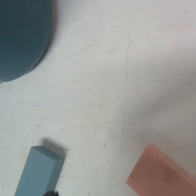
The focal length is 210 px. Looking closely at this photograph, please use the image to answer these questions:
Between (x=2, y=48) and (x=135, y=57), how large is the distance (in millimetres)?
85

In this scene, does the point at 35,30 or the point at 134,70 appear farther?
the point at 35,30

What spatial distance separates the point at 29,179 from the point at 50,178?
17mm

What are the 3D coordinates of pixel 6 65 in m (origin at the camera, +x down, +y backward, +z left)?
(-0.022, -0.165, 0.060)

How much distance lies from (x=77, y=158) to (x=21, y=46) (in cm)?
8.2

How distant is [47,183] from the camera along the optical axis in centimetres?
15.8

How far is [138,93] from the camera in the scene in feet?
0.454

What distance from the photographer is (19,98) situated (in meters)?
0.196

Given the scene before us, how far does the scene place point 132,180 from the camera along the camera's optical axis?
0.412 feet

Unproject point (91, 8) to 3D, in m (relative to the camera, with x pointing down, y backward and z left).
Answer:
(-0.067, -0.169, 0.003)

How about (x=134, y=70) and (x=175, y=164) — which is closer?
(x=175, y=164)

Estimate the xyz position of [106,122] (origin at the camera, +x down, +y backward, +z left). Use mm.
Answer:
(16, -149, -8)

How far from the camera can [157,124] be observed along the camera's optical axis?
12.8 cm

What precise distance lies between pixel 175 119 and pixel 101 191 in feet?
0.217

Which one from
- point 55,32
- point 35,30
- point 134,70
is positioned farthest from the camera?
point 55,32

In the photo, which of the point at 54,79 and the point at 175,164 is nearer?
the point at 175,164

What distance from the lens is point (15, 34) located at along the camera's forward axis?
15.3 cm

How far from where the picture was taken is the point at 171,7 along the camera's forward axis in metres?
0.133

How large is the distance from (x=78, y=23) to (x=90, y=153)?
0.311ft

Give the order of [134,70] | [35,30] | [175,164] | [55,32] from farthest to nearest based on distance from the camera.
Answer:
[55,32] > [35,30] > [134,70] > [175,164]

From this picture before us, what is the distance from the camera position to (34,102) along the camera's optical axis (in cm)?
18.6

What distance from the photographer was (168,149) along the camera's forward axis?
0.123 meters
